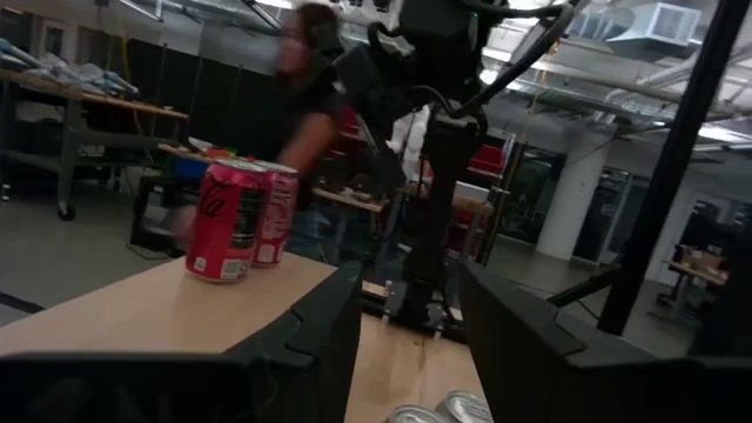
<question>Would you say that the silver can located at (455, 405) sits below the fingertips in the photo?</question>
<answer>yes</answer>
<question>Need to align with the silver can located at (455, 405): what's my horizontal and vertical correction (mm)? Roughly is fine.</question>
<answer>right: 59, then down: 227</answer>
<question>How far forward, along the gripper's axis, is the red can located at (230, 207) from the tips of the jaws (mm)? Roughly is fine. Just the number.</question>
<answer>262</answer>
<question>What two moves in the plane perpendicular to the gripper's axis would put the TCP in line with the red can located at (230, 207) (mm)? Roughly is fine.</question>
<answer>left: 159, then down: 67</answer>
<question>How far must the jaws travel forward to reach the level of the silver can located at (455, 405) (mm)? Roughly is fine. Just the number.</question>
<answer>169</answer>
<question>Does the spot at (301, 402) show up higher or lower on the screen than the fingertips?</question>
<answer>lower</answer>
